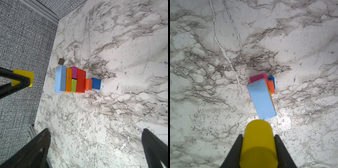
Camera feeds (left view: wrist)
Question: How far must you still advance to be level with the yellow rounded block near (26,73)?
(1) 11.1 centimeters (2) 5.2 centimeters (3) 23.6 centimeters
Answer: 1

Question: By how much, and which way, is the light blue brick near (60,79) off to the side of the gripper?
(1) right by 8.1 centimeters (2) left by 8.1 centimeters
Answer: 2

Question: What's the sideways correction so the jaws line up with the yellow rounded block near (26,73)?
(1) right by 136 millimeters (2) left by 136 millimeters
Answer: 2

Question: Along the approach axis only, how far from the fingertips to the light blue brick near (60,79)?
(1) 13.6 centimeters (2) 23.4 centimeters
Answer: 1

